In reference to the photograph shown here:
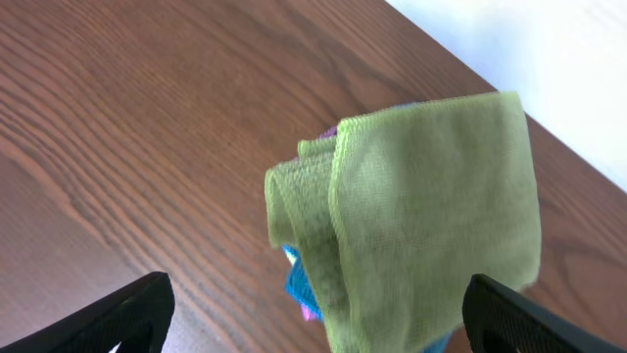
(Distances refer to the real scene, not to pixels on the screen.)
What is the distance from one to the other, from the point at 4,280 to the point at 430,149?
30.8 cm

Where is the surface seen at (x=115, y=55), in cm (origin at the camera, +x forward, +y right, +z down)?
(28.0, -17.9, -10.8)

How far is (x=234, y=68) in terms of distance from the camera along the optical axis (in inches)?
11.54

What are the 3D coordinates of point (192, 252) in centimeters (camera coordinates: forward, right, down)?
(25.3, -9.8, 6.0)

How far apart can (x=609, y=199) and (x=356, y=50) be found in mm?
297

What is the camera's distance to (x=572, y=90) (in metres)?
0.300

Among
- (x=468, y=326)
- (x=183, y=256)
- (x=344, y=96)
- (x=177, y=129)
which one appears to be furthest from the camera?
(x=344, y=96)

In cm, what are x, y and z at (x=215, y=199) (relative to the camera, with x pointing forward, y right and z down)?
(26.4, -8.4, 1.8)

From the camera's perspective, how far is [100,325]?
0.215 ft

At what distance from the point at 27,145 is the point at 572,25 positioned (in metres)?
0.461

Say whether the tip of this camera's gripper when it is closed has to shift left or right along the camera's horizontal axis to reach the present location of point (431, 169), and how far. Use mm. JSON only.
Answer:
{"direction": "right", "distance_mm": 60}

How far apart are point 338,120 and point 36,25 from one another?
0.279m

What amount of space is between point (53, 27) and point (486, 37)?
403mm

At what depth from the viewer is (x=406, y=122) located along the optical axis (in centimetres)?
15.6

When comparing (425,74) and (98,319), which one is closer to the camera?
(98,319)

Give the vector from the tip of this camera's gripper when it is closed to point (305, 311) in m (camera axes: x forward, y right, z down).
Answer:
(0.148, -0.007, 0.069)

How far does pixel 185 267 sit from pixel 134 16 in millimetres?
233

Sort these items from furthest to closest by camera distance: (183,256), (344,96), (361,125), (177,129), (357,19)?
(357,19) > (344,96) > (177,129) > (183,256) > (361,125)

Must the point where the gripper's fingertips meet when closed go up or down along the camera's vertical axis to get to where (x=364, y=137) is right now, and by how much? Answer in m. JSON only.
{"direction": "up", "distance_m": 0.052}

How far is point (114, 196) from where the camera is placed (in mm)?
254

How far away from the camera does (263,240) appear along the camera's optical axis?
0.860 feet

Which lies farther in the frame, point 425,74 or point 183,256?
point 425,74

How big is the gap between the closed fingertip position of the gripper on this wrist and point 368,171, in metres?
0.071

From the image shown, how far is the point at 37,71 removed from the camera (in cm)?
26.8

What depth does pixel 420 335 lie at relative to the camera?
0.517 ft

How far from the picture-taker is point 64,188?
0.820 ft

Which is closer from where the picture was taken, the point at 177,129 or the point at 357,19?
the point at 177,129
